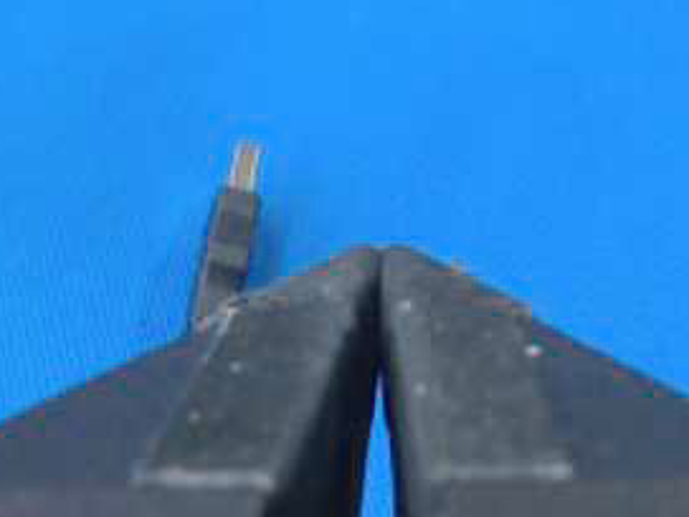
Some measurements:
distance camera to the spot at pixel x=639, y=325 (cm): 27
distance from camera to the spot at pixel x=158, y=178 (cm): 27
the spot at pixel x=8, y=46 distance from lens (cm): 29
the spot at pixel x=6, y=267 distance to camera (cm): 26
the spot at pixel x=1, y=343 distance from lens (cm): 25
